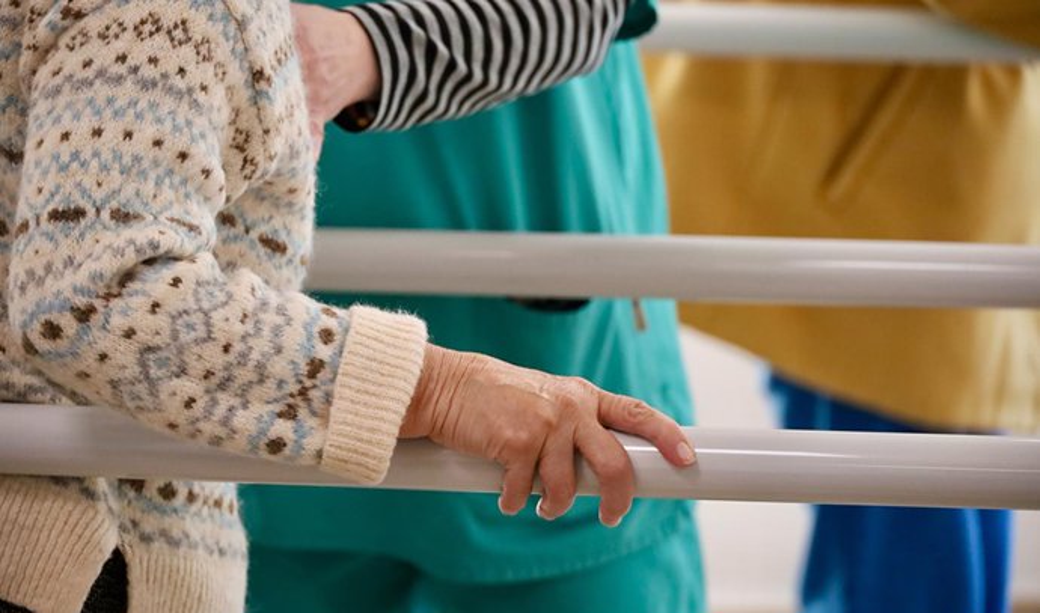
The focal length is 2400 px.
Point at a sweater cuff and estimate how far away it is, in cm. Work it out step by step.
Position in the image: (373, 392)
Edge pixels: (351, 479), (392, 314)
Apparent size = sqrt((392 - 351)**2 + (479 - 314)**2) = 170 px
Physical size ~ 9.1 cm
Distance = focal length * physical size / apparent size = 2400 * 9.1 / 170 = 128.5 cm
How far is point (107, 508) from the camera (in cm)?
136.4
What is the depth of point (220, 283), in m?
1.261
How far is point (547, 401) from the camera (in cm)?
131.6
